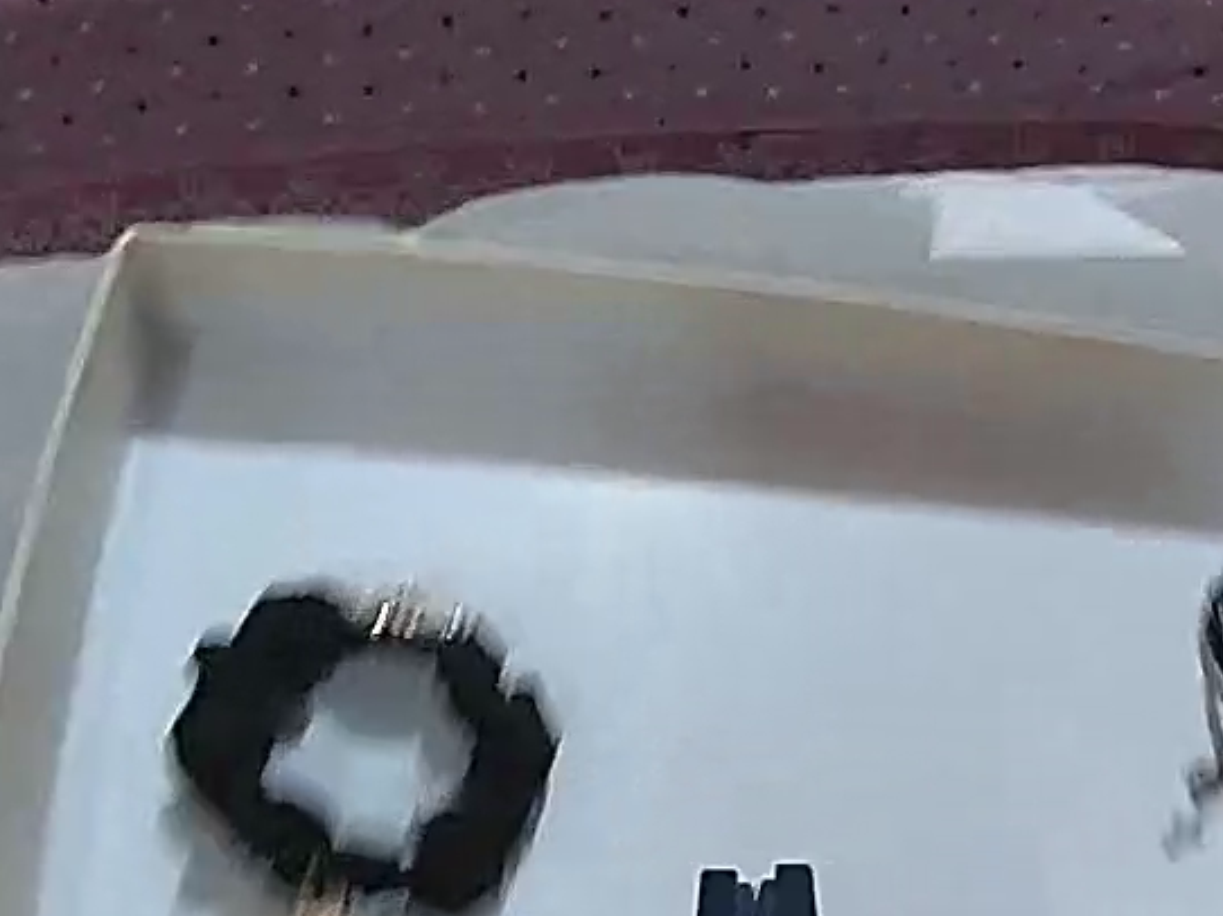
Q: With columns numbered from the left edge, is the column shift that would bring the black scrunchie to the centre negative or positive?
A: positive
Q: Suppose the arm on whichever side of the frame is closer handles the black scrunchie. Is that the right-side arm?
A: no
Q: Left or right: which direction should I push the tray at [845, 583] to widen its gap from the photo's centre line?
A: right
